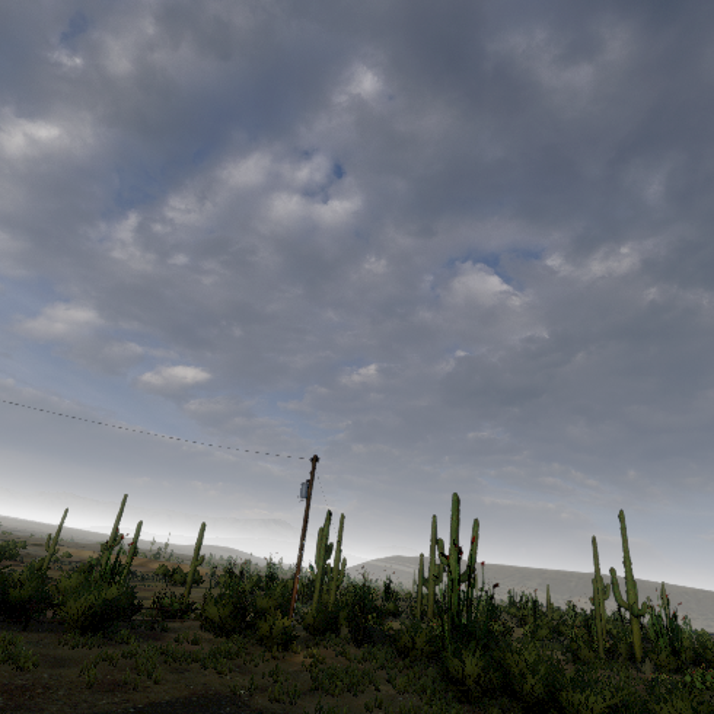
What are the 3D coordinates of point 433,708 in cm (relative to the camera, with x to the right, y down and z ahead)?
(214, 990, 1359)

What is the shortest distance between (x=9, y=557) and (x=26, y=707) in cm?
9084

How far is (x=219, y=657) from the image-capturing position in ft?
54.2

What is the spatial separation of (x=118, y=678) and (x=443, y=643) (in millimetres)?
12963

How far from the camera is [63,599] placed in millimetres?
18525

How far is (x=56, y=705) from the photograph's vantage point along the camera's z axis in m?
10.4

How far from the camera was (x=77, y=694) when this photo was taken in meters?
11.4

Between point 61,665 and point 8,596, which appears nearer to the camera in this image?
point 61,665

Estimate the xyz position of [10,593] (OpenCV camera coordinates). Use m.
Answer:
(-12.51, 8.63, 17.29)

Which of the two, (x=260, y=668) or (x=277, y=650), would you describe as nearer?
(x=260, y=668)

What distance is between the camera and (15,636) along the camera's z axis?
15308 mm

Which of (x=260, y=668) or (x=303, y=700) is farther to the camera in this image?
(x=260, y=668)

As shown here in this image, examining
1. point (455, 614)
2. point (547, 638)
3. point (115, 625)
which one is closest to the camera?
point (115, 625)

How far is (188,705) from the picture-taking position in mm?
11682

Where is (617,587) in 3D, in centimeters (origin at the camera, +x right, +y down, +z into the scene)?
(1843, 1649, 3398)

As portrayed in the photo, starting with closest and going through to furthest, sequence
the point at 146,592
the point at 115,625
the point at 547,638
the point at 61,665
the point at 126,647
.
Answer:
the point at 61,665 → the point at 126,647 → the point at 115,625 → the point at 547,638 → the point at 146,592

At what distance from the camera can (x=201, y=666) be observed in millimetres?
15749

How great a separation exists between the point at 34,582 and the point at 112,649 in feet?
15.3

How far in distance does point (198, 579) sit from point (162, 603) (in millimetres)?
42069

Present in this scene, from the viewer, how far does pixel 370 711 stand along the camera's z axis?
13.4 meters

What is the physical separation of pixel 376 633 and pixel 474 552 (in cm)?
684

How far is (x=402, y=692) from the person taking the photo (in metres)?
16.1

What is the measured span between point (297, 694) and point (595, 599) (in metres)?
27.0
